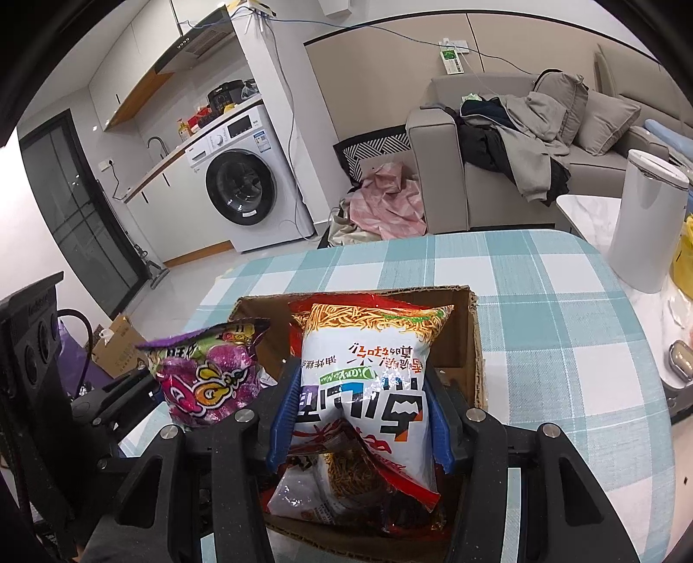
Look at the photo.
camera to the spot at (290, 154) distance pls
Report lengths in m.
About 1.246 m.
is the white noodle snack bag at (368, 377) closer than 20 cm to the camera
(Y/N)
Y
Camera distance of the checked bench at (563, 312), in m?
0.227 m from the camera.
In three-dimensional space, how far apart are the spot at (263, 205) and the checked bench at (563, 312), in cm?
Around 152.6 cm, point to point.
